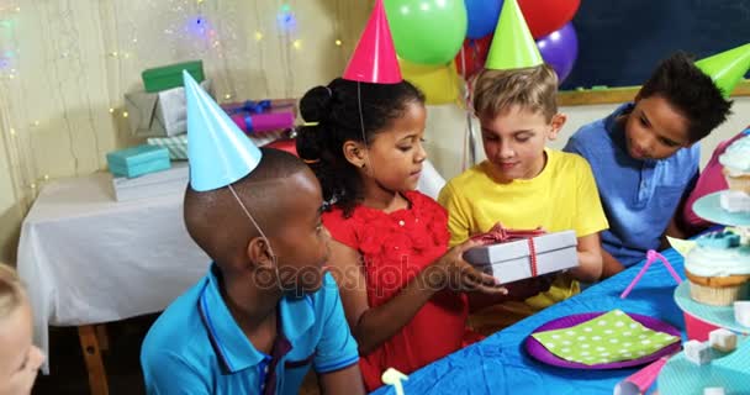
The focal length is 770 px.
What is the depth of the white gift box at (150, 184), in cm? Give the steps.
Opposite edges: (113, 189), (188, 175)
Real size ≈ 23.5 cm
Size in the image = √((188 - 113)² + (189 - 175)²) = 76 px
Distance from the camera = focal length · real size / size in the image = 770 · 23.5 / 76 = 238.1 cm
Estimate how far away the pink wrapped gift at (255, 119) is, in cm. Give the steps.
Opposite edges: (224, 109), (296, 105)
Real size ≈ 24.1 cm
Size in the image = √((296 - 224)² + (109 - 105)²) = 72 px
Distance from the camera = focal length · real size / size in the image = 770 · 24.1 / 72 = 257.7 cm
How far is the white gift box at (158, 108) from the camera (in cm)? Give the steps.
Opposite edges: (126, 111), (186, 111)
Real size ≈ 19.6 cm
Size in the image = 186 - 126 = 60 px
Distance from the camera = focal length · real size / size in the image = 770 · 19.6 / 60 = 251.5 cm
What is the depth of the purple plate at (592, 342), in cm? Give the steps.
Opposite edges: (524, 345), (680, 336)
Real size ≈ 23.0 cm
Size in the image = √((680 - 524)² + (345 - 336)²) = 156 px
Distance from the camera = focal length · real size / size in the image = 770 · 23.0 / 156 = 113.5 cm
